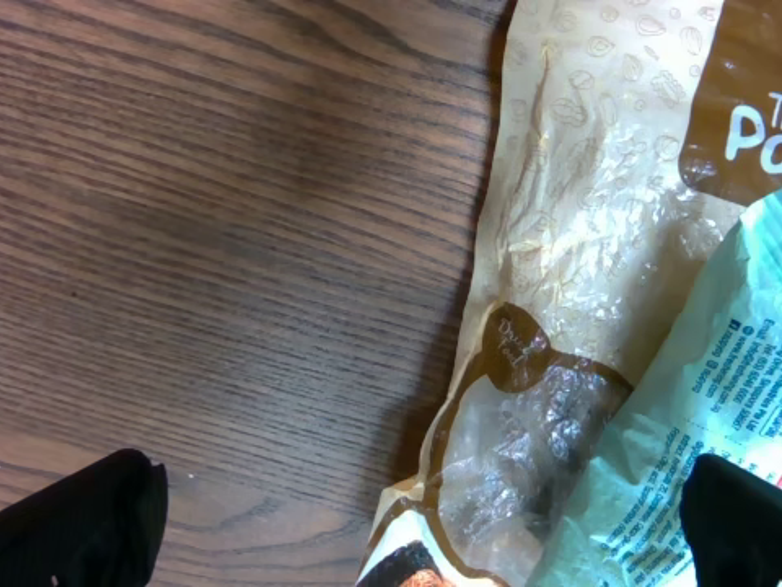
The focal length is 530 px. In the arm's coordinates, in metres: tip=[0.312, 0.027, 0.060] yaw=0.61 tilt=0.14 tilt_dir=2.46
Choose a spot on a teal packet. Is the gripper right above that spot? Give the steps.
Teal packet: pixel (777, 388)
Going straight down, the gripper lands at: (415, 332)
Offset right in the image ≈ 0.066 m
Offset up in the image ≈ 0.017 m (as if seen from straight overhead; perspective puts the point's pixel below the landing spot)
Image right, in the arm's axes = (cos(yaw), sin(yaw)) = (cos(0.61), sin(0.61)) = (0.820, 0.573)
Image up, in the arm's axes = (-sin(yaw), cos(yaw)) = (-0.573, 0.820)
Move = offset right * image right + offset up * image up = 0.066 * (0.820, 0.573) + 0.017 * (-0.573, 0.820) = (0.044, 0.052) m
Target = tip + move = (0.312, 0.027) + (0.044, 0.052) = (0.356, 0.079) m
Distance to move = sqrt(0.044^2 + 0.052^2) = 0.068 m
Lined up (within 0.02 m)? 0.068 >= 0.02, so no
